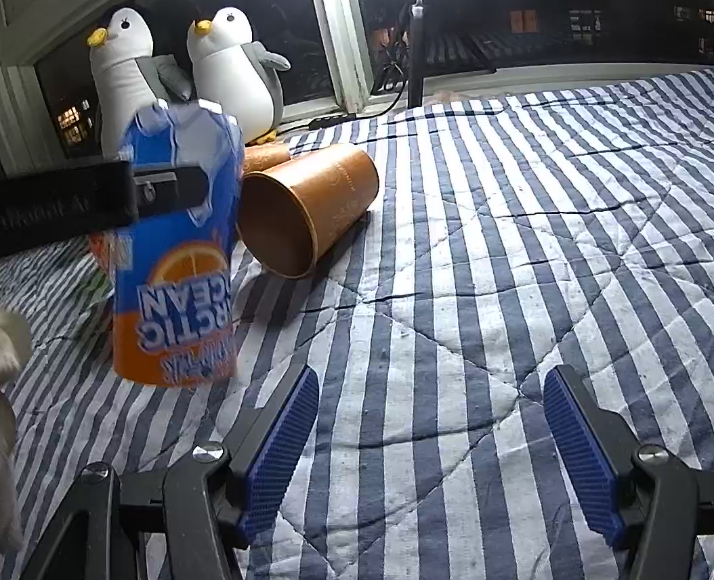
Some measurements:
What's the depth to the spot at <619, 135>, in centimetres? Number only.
31.2

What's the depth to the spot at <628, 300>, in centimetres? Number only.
17.7

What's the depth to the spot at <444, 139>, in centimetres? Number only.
39.1

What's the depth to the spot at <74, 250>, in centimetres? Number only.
45.0

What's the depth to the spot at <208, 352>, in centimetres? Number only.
19.1

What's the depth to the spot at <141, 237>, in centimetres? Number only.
16.6

